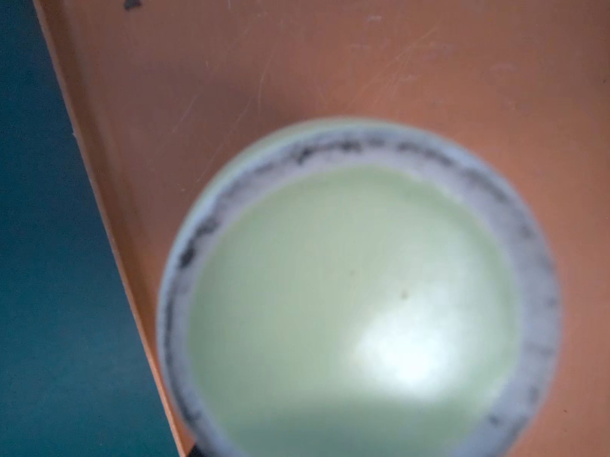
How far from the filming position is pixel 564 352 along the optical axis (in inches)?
5.92

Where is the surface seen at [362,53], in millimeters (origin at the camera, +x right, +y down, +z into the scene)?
(26, -77, 130)

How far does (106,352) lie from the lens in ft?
0.47

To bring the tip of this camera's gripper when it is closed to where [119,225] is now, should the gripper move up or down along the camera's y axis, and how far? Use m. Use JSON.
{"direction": "up", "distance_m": 0.059}

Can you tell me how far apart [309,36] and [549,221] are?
0.15 metres

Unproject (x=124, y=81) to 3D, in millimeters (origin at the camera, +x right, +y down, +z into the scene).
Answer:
(-90, -68, 126)

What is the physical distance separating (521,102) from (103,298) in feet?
0.78

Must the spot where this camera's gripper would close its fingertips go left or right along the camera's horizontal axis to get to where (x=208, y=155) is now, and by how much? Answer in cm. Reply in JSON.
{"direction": "left", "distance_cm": 4.3}

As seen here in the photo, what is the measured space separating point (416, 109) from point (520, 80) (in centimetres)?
4.7

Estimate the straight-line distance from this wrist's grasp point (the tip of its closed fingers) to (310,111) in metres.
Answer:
0.12

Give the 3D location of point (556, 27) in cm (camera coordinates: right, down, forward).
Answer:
(11.1, -8.3, 13.1)

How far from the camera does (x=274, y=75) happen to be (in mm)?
129

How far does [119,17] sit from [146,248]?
0.348 ft

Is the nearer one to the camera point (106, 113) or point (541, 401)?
point (106, 113)

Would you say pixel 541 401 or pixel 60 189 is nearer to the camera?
pixel 60 189

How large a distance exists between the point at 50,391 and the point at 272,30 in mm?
237

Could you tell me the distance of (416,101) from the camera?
0.13m

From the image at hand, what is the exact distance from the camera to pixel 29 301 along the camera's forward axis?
0.14m

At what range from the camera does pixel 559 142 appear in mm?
137

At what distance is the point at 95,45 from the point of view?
0.12 m

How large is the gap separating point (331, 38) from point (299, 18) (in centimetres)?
1.7

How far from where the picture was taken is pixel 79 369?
0.14 metres

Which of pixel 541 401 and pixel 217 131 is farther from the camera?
pixel 541 401

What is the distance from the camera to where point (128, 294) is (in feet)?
0.44

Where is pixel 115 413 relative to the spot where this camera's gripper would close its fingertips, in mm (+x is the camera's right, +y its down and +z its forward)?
(-114, 54, 56)
